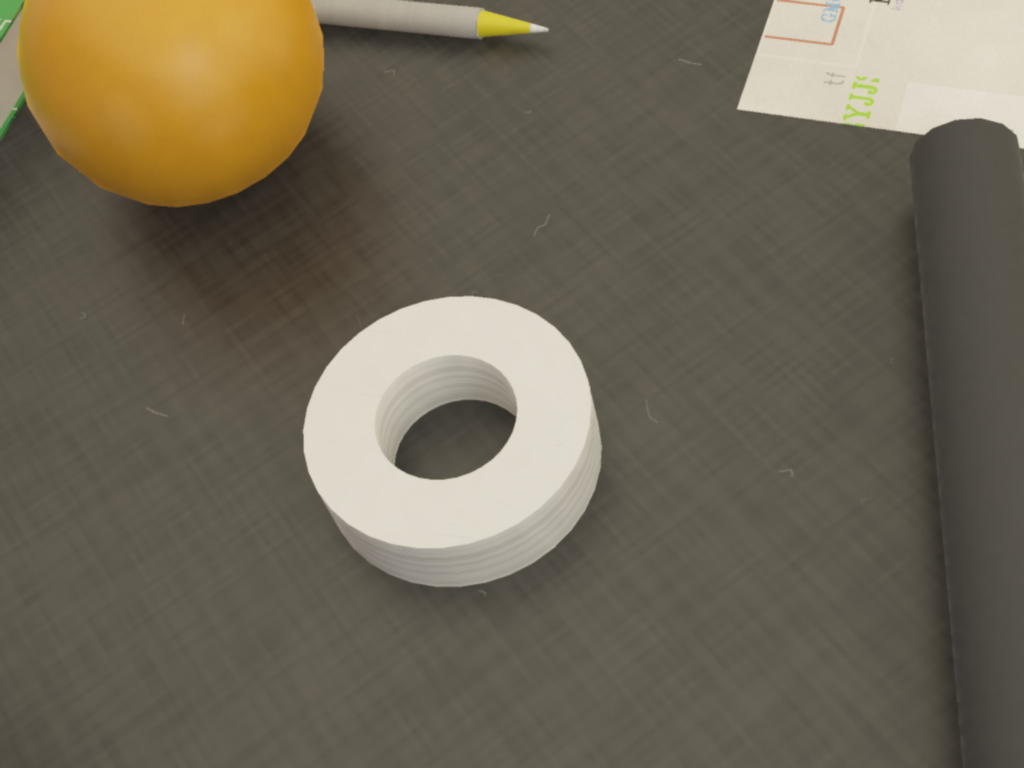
- What's the camera's distance to the surface at (945,630)? Reply in plain English.
- The surface at (945,630) appears at a camera distance of 30.6 centimetres.
- What is the depth value of the surface at (616,166)? Reply in plain English.
- The surface at (616,166) lies at roughly 38.6 centimetres from the camera.
- Estimate depth: the surface at (968,586). Reply in plain English.
- From where the picture was taken, the surface at (968,586) is about 28.8 centimetres away.
- Along the viewing direction, how far away is the surface at (530,233)? Reply in plain English.
- From the lens, the surface at (530,233) is about 37.9 centimetres away.
